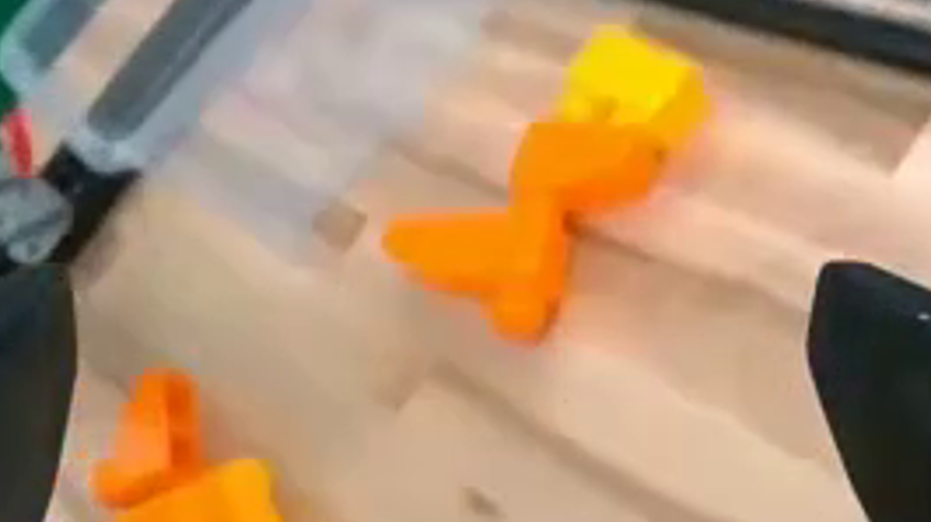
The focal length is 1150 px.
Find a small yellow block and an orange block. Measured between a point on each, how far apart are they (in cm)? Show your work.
Small yellow block: pixel (635, 85), depth ~ 57.7 cm
Orange block: pixel (152, 457), depth ~ 60.6 cm
Offset in the image plane ~ 31.7 cm
Depth offset = 60.6 - 57.7 = 2.9 cm
Total distance = sqrt(offset in the image plane**2 + depth offset**2) = sqrt(31.7**2 + 2.9**2) = 31.8 cm
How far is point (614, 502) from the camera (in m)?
0.496
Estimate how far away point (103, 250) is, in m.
0.773
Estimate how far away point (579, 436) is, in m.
0.523
